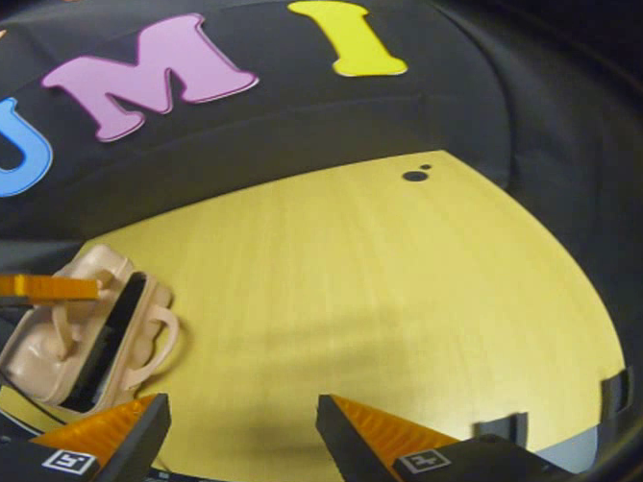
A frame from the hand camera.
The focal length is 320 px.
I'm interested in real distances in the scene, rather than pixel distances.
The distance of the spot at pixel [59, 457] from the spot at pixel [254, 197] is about 71 cm.
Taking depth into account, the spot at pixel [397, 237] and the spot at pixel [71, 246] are 91 cm apart.
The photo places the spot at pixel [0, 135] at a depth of 40 cm.
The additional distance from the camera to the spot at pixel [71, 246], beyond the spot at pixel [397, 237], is 21 cm.
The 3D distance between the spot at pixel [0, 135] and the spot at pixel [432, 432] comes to 98 cm.
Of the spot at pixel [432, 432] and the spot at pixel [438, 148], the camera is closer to the spot at pixel [432, 432].
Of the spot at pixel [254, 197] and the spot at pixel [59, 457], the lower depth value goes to the spot at pixel [59, 457].
